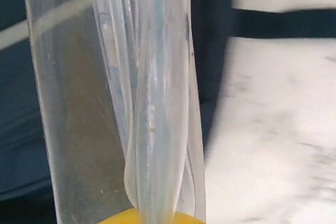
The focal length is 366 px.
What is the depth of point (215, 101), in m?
0.253
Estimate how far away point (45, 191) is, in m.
0.231
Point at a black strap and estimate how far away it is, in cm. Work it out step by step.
Position in the image: (317, 20)
Edges: (321, 8), (322, 38)
Apparent size = √((322 − 321)² + (38 − 8)²) = 30 px
True size ≈ 2.4 cm
Depth = focal length × true size / apparent size = 366 × 2.4 / 30 = 29.3 cm
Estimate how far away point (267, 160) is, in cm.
27.6
